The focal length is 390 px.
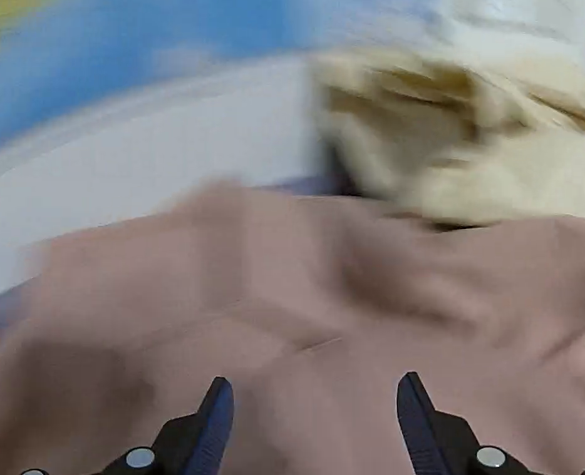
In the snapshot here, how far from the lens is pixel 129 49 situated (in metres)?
0.218

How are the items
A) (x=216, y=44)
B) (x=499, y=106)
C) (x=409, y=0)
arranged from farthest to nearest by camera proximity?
(x=409, y=0)
(x=216, y=44)
(x=499, y=106)

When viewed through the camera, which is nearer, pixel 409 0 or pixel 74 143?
pixel 74 143

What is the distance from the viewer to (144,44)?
221 millimetres

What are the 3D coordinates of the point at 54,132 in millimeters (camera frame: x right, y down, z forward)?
(-161, -76, 220)

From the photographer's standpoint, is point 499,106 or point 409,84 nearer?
point 499,106

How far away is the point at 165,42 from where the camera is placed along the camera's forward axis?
22.7cm

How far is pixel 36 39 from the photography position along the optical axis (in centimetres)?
18.1

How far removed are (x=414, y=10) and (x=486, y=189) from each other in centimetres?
19.2

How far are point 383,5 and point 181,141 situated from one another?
7.82 inches

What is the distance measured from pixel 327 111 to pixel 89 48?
0.193 m

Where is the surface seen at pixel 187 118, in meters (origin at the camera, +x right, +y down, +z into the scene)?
(-0.076, -0.087, 0.263)

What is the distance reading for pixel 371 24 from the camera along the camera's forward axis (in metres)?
0.283

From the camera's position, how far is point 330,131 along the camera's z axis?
1.059 ft

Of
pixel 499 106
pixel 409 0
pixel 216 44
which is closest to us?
pixel 499 106

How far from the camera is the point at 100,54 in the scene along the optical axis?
210 millimetres

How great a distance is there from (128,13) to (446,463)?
0.277m

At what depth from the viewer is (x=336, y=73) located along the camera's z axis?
0.296 m

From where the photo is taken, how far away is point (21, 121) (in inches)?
8.00

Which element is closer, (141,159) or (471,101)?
(471,101)

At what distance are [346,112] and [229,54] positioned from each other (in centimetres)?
10.8

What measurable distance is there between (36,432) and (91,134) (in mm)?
190

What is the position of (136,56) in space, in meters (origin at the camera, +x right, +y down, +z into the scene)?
(-0.104, -0.124, 0.223)
